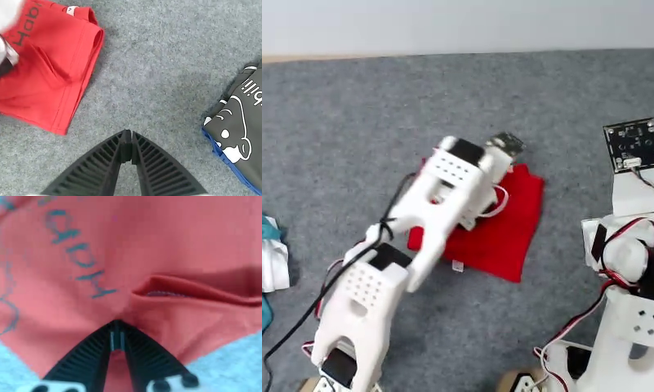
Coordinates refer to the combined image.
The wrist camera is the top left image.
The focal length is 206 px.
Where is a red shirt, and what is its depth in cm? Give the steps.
Location: (45, 80)
Endpoints: (22, 120), (64, 6)
Apparent size = √((64 − 22)² + (120 − 6)²) = 121 px
Real size ≈ 14.8 cm
Distance = focal length × real size / apparent size = 206 × 14.8 / 121 = 25.2 cm
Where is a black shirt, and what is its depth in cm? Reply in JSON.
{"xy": [255, 125], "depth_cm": 27.6}
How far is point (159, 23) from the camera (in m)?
0.302
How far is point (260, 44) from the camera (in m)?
0.333
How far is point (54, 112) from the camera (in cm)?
25.4
